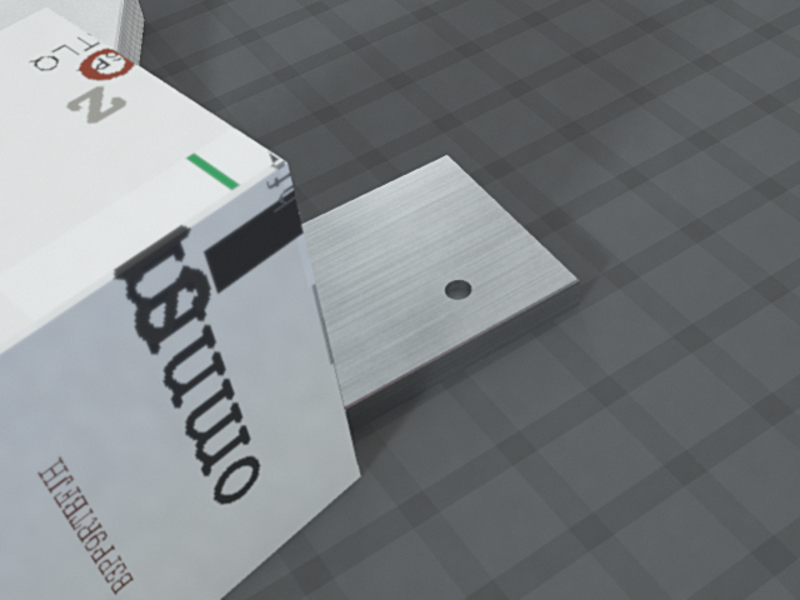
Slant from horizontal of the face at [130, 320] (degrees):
90
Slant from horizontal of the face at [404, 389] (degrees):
90
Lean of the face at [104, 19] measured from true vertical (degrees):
90
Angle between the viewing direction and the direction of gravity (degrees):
43
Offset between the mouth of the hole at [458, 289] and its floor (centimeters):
0.3
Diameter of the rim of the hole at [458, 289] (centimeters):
0.7
